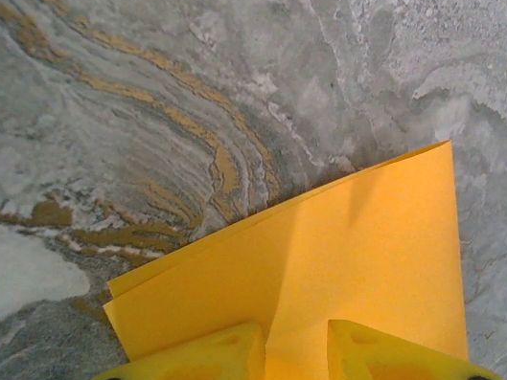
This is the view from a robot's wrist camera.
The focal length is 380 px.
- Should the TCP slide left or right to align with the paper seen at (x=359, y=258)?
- right
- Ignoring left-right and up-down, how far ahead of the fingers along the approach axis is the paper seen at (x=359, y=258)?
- around 22 millimetres
